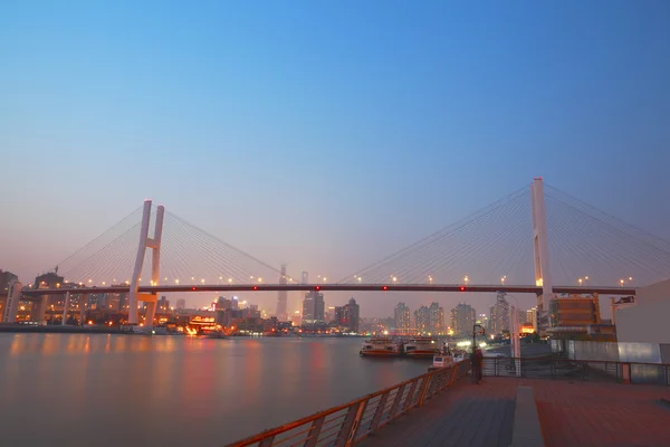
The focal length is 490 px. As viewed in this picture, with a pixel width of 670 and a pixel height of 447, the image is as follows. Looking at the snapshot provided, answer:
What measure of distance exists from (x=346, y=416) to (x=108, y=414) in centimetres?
1911

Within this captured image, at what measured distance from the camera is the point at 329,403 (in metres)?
27.7

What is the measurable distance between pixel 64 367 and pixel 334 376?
24723 mm

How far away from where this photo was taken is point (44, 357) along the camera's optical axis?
55.3 m

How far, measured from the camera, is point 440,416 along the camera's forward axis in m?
11.9

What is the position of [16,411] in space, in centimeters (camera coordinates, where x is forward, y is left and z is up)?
(2372, 1539, -908)

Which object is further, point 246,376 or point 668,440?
point 246,376

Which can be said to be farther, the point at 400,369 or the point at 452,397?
the point at 400,369

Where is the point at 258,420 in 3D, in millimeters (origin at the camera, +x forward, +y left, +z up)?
(22406, 3487, -8986)

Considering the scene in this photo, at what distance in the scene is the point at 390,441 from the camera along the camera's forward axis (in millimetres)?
9312

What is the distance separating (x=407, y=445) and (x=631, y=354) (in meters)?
20.2

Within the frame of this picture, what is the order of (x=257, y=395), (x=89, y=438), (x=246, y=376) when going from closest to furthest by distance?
(x=89, y=438) < (x=257, y=395) < (x=246, y=376)

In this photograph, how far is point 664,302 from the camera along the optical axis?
21047 mm

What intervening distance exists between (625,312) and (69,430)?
2658 centimetres

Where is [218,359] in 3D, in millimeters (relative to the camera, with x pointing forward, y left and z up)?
(62688, 14885, -17306)

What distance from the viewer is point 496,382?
19.0 meters

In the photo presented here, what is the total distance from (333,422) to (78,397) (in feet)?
54.8

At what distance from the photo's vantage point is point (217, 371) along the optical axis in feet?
149

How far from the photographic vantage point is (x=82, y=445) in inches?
691

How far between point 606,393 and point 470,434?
29.2 feet

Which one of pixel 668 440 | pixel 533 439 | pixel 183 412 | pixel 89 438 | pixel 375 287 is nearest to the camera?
pixel 533 439

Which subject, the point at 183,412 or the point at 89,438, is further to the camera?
the point at 183,412

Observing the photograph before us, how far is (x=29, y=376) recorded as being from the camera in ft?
124
